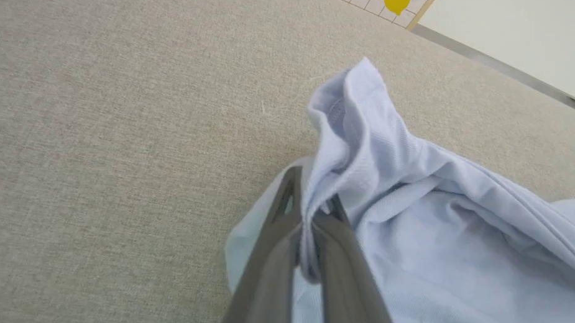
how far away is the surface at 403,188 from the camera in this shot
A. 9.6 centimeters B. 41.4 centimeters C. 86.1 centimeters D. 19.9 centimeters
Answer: D
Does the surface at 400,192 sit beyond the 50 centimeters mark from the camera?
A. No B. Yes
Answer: A
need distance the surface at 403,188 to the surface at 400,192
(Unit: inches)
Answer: 0.2 inches
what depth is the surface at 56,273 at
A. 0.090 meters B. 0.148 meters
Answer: B
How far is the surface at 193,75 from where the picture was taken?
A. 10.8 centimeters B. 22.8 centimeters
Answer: B
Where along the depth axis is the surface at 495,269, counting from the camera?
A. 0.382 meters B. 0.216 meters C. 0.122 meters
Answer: B
